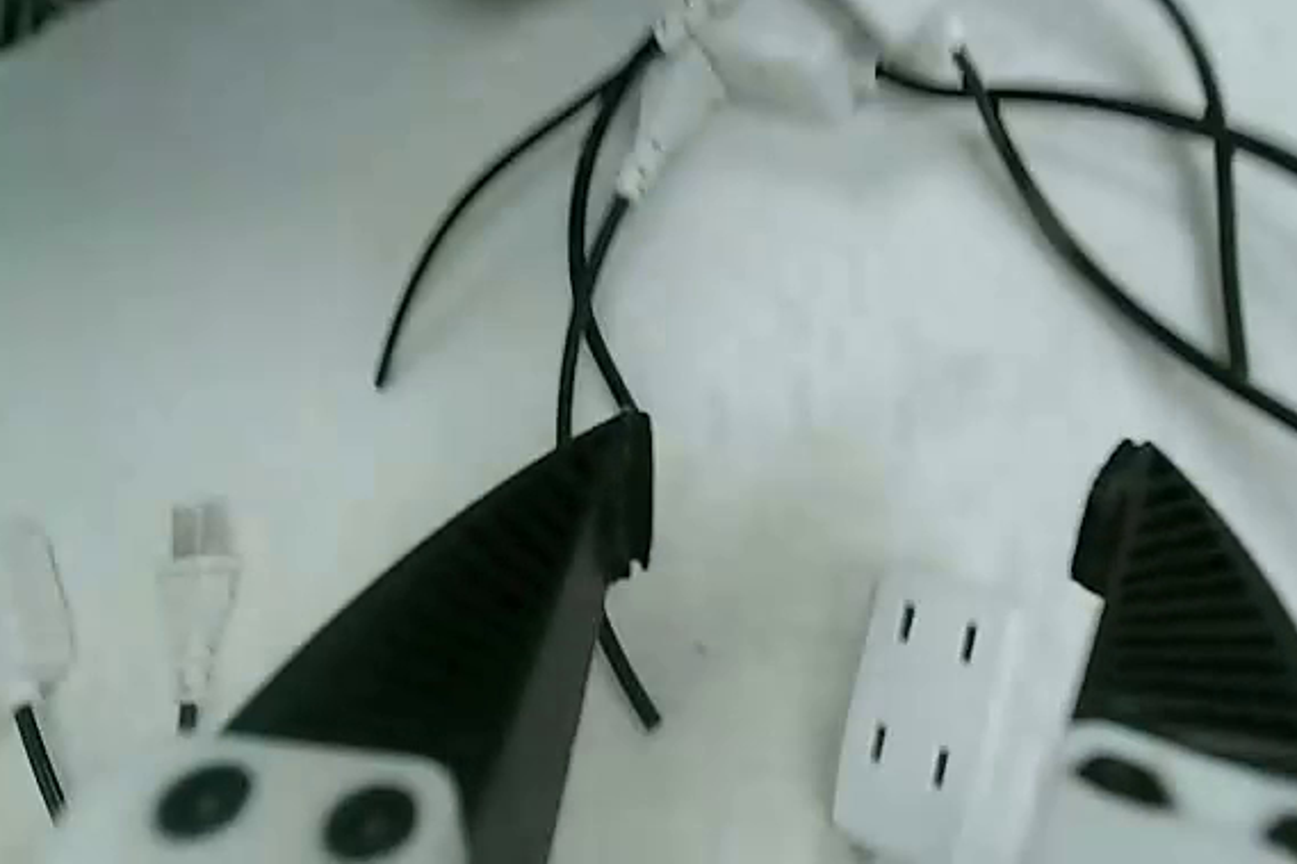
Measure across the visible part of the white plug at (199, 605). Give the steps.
Real size ~ 5.8 cm
Edge pixels: (199, 504), (199, 705)
Size in the image = 705 - 504 = 201 px
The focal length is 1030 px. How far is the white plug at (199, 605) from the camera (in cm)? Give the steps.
Depth = focal length * real size / size in the image = 1030 * 5.8 / 201 = 29.7 cm
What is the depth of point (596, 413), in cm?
26.0
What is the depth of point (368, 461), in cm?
29.2
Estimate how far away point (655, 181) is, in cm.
27.0
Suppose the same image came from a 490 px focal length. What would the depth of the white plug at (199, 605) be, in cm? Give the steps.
Depth = focal length * real size / size in the image = 490 * 5.8 / 201 = 14.1 cm
